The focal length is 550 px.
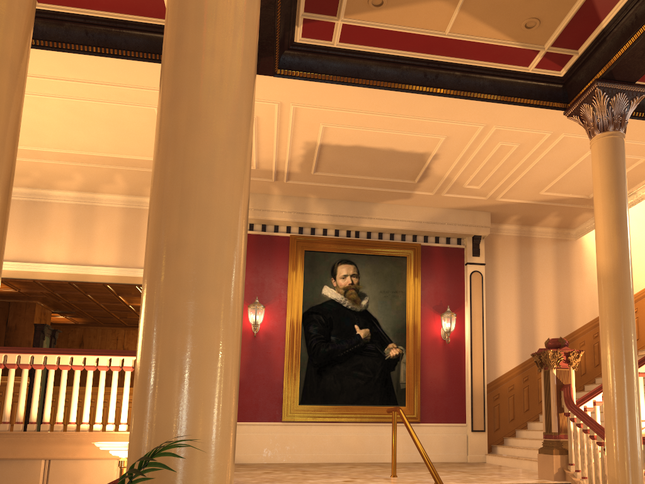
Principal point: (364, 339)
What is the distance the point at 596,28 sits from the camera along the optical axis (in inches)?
220

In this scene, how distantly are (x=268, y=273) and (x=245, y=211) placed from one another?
27.1 feet

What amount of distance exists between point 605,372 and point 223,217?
496 cm

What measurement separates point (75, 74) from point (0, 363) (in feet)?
11.6

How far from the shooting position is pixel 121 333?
14.8 meters

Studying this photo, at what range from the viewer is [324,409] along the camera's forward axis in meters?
9.86

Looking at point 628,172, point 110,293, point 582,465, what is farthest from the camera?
point 110,293

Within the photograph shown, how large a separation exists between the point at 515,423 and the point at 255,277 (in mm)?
5778

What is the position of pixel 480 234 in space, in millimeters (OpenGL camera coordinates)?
(2208, 2033, -10623)

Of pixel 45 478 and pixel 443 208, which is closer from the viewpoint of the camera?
pixel 45 478

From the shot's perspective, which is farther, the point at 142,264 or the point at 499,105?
the point at 142,264

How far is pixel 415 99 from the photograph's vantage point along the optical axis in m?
7.02

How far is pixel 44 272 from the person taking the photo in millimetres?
9657

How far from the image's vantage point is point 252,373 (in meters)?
9.78

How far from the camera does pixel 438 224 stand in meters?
10.5

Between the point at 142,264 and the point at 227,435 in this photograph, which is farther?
the point at 142,264

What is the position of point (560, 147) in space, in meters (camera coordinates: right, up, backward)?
(2.88, 2.88, -8.20)

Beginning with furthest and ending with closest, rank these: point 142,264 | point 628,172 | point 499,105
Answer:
point 142,264, point 628,172, point 499,105

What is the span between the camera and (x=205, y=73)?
76.0 inches

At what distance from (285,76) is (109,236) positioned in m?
5.57

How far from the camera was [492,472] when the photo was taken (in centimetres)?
776

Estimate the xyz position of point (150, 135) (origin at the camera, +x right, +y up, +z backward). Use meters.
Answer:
(-3.15, 2.96, -7.92)

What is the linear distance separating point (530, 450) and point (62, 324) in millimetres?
12234
